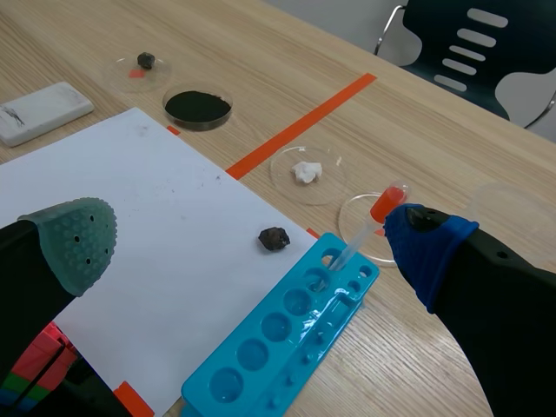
nearest pick (the spot at <438, 16>, the spot at <398, 56>) ... The spot at <438, 16>
nearest pick (the spot at <61, 23>, the spot at <503, 289>) ... The spot at <503, 289>
nearest pick (the spot at <111, 354>, the spot at <188, 149>) ... The spot at <111, 354>
lens-to-spot at <72, 332> distance ... 0.262 meters
